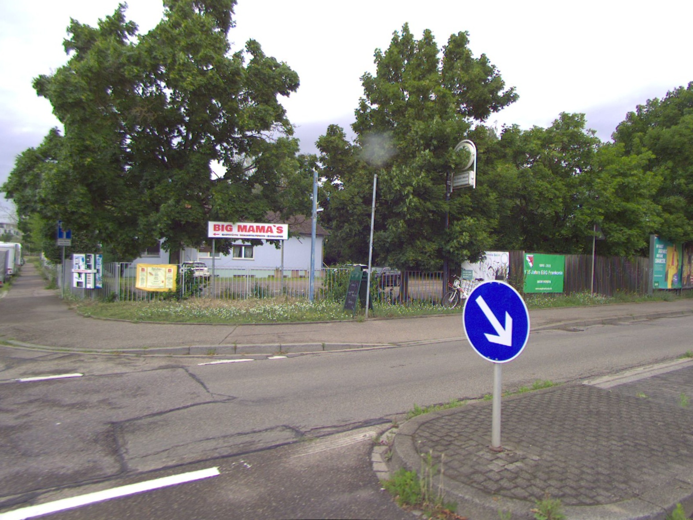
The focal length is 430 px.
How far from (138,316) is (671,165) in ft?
87.8

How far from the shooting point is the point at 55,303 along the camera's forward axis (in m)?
12.2

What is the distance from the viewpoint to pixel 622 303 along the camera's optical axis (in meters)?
16.6

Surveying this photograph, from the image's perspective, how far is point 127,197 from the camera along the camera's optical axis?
487 inches

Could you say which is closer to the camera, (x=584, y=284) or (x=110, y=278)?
(x=110, y=278)

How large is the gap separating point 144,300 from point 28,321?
3.22m

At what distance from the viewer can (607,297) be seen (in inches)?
706

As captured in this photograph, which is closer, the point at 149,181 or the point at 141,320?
the point at 141,320

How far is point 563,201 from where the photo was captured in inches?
841

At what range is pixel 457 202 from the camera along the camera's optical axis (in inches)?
533

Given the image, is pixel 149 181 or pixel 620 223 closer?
pixel 149 181

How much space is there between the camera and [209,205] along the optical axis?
13861 millimetres

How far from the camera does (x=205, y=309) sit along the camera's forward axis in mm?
10447

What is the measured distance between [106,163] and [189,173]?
229 cm

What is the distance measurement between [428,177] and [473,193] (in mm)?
3046

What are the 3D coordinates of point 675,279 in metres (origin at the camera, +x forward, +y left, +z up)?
(23.71, -17.80, -1.02)

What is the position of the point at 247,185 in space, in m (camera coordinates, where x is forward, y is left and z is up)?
(14.43, 3.37, 2.44)

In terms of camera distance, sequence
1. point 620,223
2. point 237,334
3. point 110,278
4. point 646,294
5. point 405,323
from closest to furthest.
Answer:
point 237,334
point 405,323
point 110,278
point 620,223
point 646,294

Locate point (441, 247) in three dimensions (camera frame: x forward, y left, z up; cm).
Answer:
(1404, -309, 40)

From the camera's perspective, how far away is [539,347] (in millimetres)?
8009

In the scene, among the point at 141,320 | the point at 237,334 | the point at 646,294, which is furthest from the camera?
the point at 646,294

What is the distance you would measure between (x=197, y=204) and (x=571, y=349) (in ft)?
35.6

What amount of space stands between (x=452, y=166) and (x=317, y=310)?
644 centimetres
